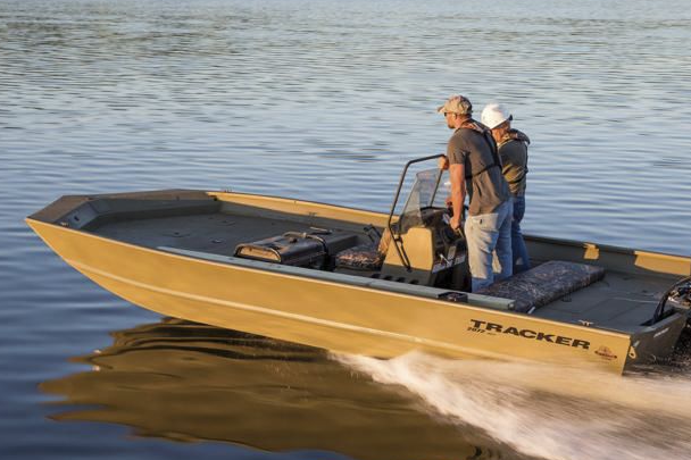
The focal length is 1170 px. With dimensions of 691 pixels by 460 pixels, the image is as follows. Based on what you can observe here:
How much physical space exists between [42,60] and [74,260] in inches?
960

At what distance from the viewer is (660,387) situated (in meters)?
8.61

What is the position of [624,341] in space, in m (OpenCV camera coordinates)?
(2.02, 0.81, 8.38)

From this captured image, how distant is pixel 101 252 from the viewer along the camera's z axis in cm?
1106

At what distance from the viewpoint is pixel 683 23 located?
46.5 m

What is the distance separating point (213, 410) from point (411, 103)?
1713 cm

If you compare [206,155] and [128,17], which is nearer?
[206,155]

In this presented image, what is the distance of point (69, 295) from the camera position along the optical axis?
1194cm

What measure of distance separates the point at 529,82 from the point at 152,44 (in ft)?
50.6

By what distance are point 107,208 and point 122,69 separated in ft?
66.7

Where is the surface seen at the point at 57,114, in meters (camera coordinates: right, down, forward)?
(-5.88, -2.37, 24.08)

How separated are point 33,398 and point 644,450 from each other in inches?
184

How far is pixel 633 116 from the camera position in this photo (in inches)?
915

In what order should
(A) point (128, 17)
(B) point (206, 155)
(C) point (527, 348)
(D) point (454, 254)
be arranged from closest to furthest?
(C) point (527, 348)
(D) point (454, 254)
(B) point (206, 155)
(A) point (128, 17)

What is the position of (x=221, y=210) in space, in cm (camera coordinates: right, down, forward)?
(-140, -22, 1324)

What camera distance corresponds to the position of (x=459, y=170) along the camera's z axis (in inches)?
377

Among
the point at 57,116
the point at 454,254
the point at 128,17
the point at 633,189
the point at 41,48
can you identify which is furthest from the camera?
the point at 128,17

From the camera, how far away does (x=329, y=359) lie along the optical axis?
33.6ft

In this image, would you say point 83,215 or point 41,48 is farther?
point 41,48

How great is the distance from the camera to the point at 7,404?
9074mm

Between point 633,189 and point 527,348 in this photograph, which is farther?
point 633,189

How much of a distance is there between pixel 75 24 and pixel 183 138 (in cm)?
2844

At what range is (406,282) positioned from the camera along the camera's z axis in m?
10.3
